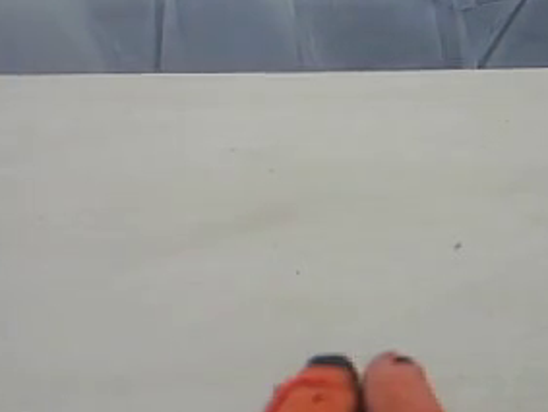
Relative to the camera, the spot at (463, 316) sits at a depth of 44.4 cm.
The Euclidean distance from the spot at (283, 325) to the spot at (463, 316) measures 8.4 cm.
From the lens, the spot at (88, 60) is about 82.8 cm away.
As for the spot at (521, 142) and the spot at (223, 254), the farther away is the spot at (521, 142).
